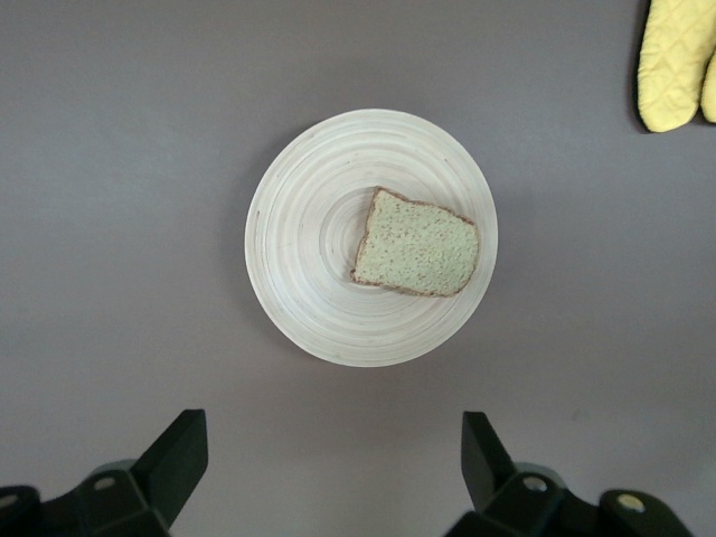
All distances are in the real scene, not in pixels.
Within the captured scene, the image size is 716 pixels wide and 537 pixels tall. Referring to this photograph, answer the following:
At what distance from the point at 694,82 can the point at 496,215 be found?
339mm

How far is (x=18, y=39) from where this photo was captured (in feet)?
1.416

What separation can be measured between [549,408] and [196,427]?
0.628 meters

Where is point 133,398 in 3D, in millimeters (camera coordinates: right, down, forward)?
(-276, 152, 522)

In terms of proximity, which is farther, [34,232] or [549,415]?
[549,415]

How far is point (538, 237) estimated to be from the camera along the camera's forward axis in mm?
592

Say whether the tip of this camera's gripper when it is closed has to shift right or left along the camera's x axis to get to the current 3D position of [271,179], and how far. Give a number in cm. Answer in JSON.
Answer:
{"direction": "left", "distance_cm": 8.8}

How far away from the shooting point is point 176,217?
0.494 m

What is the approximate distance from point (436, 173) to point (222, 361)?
0.349m

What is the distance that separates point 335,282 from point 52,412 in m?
0.366

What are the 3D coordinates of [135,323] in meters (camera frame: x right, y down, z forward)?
(-0.265, 0.059, 0.506)

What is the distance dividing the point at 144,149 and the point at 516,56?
45.5 cm

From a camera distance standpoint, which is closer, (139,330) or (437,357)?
(139,330)

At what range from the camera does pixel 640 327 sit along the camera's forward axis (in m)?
0.653

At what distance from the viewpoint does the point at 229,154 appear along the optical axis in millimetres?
494

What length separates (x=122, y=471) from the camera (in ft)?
0.362

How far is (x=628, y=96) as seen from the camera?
576 millimetres

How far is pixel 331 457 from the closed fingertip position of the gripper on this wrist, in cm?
46.8

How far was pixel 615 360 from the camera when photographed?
2.153ft

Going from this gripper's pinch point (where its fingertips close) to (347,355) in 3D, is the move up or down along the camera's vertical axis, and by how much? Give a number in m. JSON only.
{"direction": "down", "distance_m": 0.039}

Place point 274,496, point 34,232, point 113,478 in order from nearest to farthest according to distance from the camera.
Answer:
1. point 113,478
2. point 34,232
3. point 274,496

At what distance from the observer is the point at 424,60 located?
517 millimetres

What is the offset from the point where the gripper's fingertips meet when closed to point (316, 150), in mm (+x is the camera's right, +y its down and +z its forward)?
(-40, -198, 315)

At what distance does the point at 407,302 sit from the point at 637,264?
35.9cm

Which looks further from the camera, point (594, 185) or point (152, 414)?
point (594, 185)

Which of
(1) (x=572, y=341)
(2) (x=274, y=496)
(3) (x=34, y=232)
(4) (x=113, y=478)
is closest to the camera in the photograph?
(4) (x=113, y=478)

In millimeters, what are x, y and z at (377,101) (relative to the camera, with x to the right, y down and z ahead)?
(19, -206, 517)
